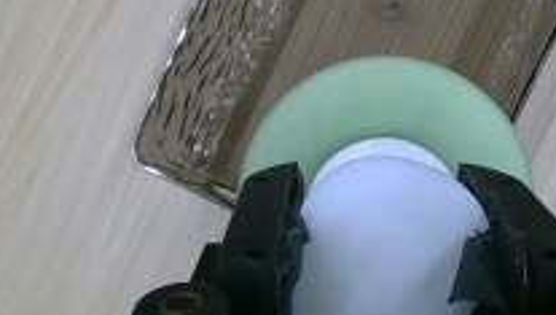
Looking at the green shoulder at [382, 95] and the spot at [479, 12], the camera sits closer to the green shoulder at [382, 95].
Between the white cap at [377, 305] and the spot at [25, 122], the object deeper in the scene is the spot at [25, 122].
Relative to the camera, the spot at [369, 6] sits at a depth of 335 mm.
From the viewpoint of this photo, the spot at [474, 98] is 145 mm away.
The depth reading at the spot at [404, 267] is 92 mm.
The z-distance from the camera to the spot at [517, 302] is 79 mm.
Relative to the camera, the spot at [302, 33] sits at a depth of 342 mm.
